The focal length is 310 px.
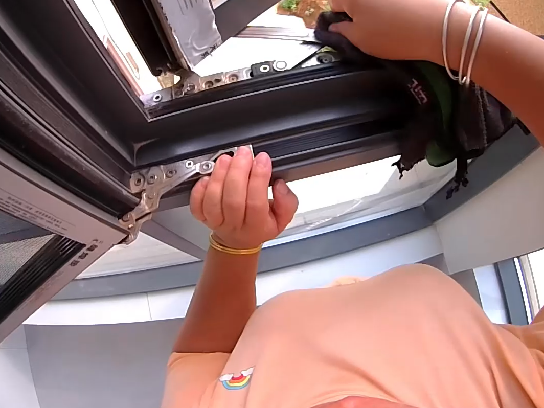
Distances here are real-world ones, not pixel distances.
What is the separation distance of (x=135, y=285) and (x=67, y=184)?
0.989 m

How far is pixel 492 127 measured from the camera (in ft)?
0.854

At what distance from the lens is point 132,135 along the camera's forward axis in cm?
27.8

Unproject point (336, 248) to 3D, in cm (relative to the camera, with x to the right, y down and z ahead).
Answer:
(21.7, 15.3, 104.8)

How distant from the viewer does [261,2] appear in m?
0.281

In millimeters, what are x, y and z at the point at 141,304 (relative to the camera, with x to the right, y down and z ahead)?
(-480, 385, 1059)

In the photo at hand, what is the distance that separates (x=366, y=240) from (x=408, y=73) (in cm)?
87.5

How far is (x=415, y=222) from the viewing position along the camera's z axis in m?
1.041

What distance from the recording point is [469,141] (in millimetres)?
250

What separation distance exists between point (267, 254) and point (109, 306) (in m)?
0.640

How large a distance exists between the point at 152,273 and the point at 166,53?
0.920m

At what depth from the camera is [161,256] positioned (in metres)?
0.989

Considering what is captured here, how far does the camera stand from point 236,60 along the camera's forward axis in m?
0.546

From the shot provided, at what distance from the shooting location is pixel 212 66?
52.8cm

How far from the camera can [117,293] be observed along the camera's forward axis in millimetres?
1051

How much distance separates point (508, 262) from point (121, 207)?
4.135 feet

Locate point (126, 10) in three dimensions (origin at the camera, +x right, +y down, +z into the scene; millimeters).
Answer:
(-123, -158, 204)
